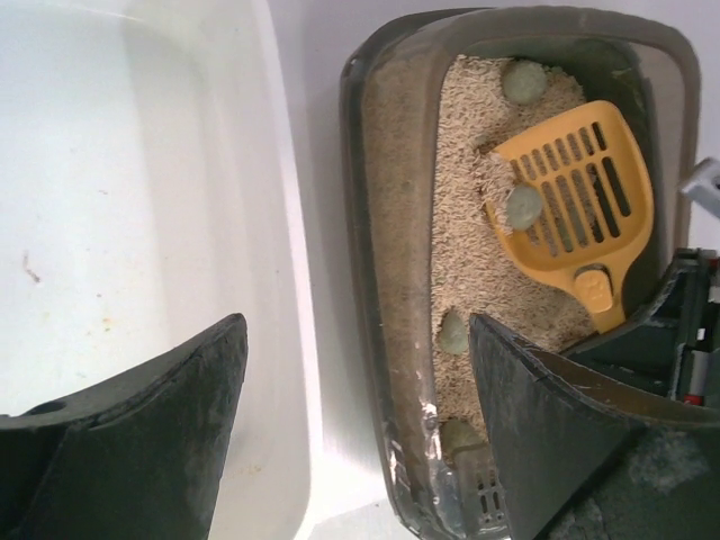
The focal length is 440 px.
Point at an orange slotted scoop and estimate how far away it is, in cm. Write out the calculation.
Position in the image: (581, 158)
Endpoints: (539, 125), (624, 318)
Apparent size = √((624 − 539)² + (318 − 125)²) = 211 px
True size ≈ 14.8 cm
Distance = focal length × true size ÷ apparent size = 440 × 14.8 ÷ 211 = 30.9 cm
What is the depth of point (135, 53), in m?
0.259
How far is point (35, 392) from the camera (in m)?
0.251
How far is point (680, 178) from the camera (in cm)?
30.5
